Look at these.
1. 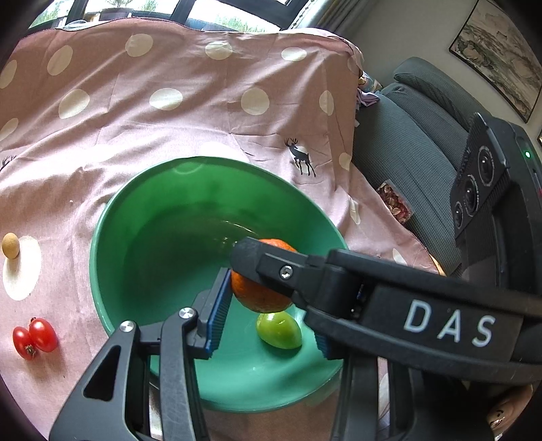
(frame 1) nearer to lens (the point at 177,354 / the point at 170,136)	point at 177,354
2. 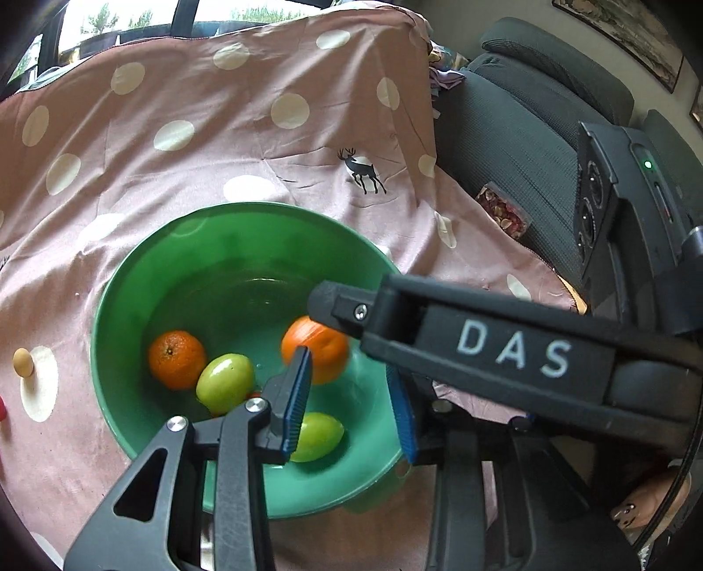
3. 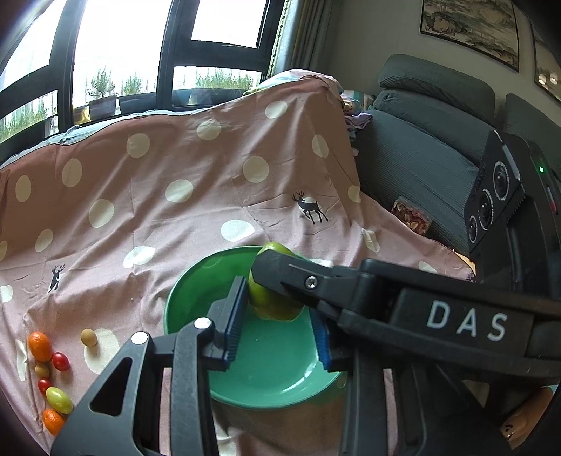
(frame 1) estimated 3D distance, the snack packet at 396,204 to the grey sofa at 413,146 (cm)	25.6
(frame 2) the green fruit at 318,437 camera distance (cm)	14.9
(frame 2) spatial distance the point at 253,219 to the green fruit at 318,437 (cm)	16.5
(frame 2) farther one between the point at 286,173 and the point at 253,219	point at 286,173
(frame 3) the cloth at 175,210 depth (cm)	42.6
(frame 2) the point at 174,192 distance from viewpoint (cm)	26.8
